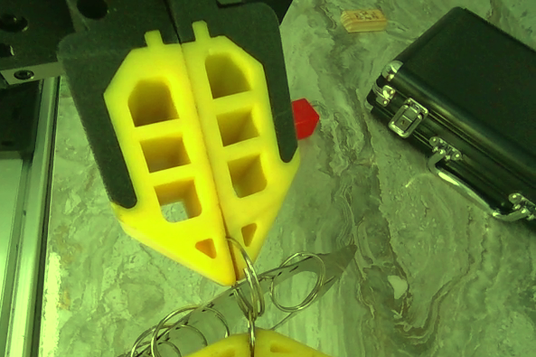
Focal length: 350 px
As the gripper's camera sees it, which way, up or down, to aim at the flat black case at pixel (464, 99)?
As shown by the wrist cam, the gripper reaches the flat black case at pixel (464, 99) in aim by moving up.
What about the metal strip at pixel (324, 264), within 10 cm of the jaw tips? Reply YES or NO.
NO.
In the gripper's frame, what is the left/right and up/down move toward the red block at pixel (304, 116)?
Aligning the claw with the red block at pixel (304, 116) in the gripper's own frame takes 5.6 cm to the right and 1.3 cm up.
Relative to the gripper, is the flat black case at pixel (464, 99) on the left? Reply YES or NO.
NO.
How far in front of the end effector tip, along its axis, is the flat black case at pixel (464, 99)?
The remaining forward travel before the fingers are even with the flat black case at pixel (464, 99) is 29.9 cm.
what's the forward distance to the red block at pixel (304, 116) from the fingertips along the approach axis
Along where the gripper points, the separation between its tips and the red block at pixel (304, 116) is 29.4 cm.
